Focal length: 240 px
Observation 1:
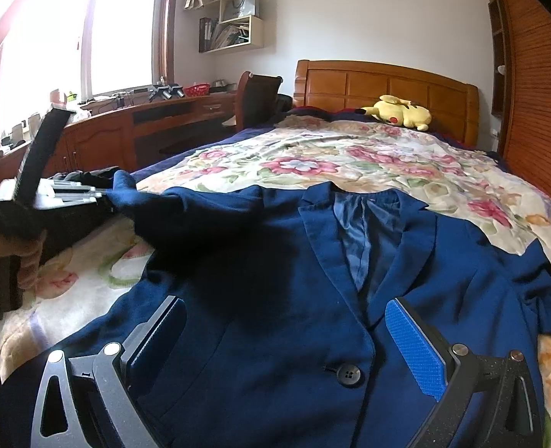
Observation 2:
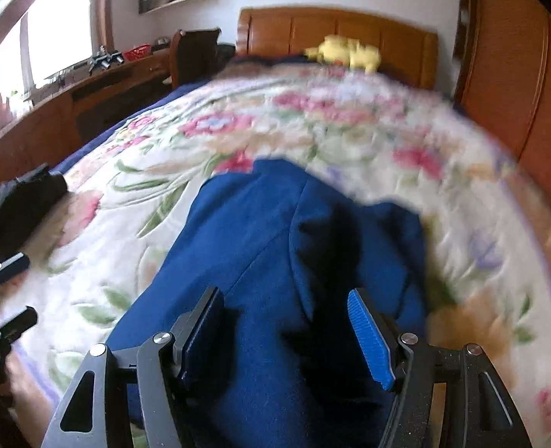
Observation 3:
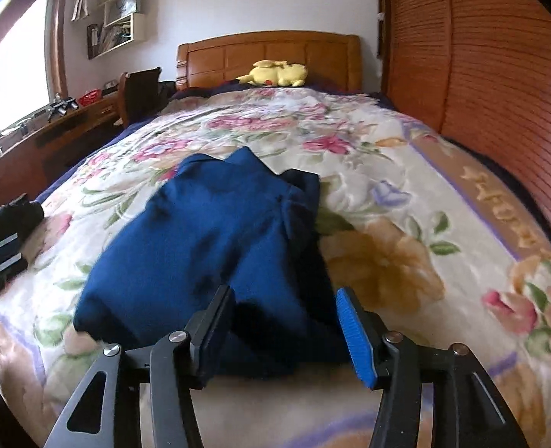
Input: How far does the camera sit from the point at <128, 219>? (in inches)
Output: 14.5
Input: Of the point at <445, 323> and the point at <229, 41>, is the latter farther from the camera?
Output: yes
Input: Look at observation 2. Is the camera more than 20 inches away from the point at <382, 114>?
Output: yes
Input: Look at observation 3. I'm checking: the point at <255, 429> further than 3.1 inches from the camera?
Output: yes
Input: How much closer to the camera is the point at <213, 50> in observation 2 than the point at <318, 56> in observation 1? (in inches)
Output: 13.0
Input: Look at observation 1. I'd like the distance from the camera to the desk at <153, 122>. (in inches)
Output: 42.0
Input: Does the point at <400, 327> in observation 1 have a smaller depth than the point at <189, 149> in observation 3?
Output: yes
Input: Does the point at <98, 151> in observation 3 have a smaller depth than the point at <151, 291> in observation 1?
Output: no
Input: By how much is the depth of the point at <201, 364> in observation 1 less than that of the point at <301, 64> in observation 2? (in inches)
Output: 38.3
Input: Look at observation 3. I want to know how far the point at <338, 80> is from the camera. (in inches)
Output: 55.6
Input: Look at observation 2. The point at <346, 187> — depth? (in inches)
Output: 14.4
